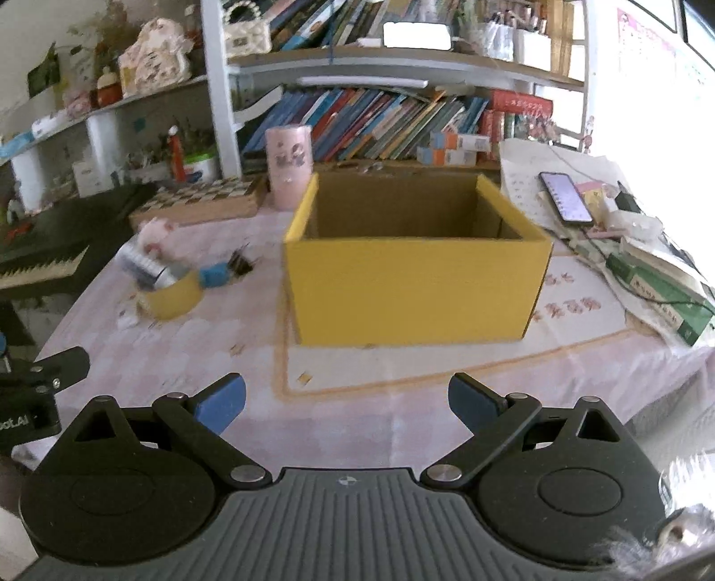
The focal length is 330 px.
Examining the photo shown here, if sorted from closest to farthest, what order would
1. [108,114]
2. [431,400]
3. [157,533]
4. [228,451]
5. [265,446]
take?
[157,533], [228,451], [265,446], [431,400], [108,114]

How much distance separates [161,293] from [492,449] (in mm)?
394

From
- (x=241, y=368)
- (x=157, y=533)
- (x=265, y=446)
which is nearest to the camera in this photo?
(x=157, y=533)

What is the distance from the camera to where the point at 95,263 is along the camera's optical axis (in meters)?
0.503

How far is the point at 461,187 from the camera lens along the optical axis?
1.431 feet

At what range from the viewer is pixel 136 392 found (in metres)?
0.287

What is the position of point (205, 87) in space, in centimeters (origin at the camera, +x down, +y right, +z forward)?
(-63.9, -42.2, 81.2)

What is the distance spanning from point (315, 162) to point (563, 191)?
586 millimetres

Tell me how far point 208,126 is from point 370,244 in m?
0.887

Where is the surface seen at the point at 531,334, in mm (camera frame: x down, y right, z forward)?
(42, 209, 333)

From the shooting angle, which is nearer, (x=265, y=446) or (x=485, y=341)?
(x=265, y=446)

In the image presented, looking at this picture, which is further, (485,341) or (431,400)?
(485,341)

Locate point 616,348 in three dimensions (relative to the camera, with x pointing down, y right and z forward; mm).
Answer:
(62, 327, 301)

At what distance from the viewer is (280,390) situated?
0.293 meters

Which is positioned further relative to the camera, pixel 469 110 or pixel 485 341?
pixel 469 110

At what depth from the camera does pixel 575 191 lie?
1.788 feet

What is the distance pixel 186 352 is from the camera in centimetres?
33.4

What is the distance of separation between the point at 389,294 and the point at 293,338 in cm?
11.7

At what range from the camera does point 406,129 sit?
0.756 metres

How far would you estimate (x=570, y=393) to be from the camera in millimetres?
267

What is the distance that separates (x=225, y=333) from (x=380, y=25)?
0.753 m

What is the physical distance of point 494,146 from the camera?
758mm

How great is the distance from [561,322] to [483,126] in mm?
637
